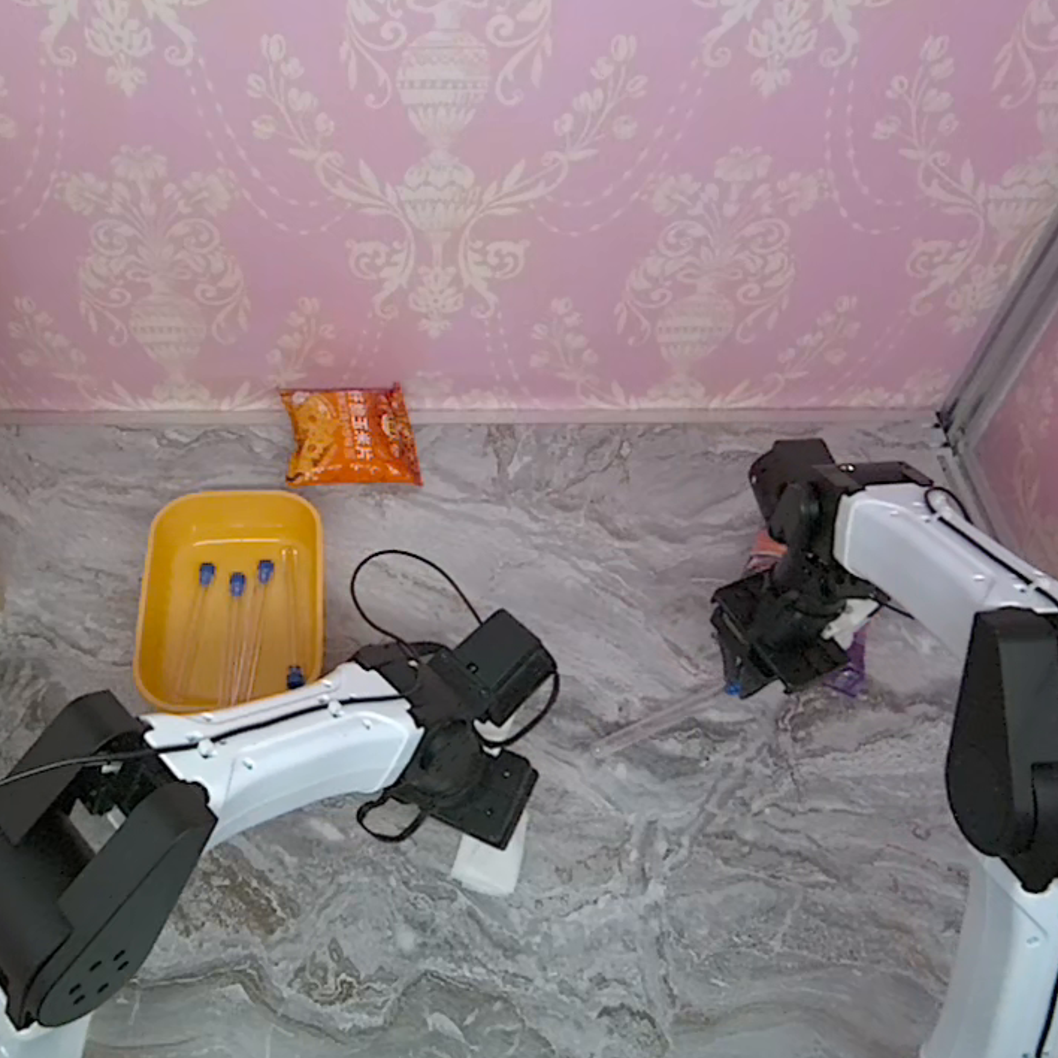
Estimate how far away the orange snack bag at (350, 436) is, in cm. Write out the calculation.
Real size ≈ 13.9 cm
Opposite edges: (286, 438), (414, 433)
Apparent size = √((414 − 286)² + (438 − 433)²) = 128 px
Focal length ≈ 1110 px
Depth = focal length × real size ÷ apparent size = 1110 × 13.9 ÷ 128 = 120.5 cm
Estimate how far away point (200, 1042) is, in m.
0.82
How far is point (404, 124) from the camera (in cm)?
99.2
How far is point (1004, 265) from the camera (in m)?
1.11
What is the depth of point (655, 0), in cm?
90.4
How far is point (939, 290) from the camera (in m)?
1.14
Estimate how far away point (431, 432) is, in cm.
122.3
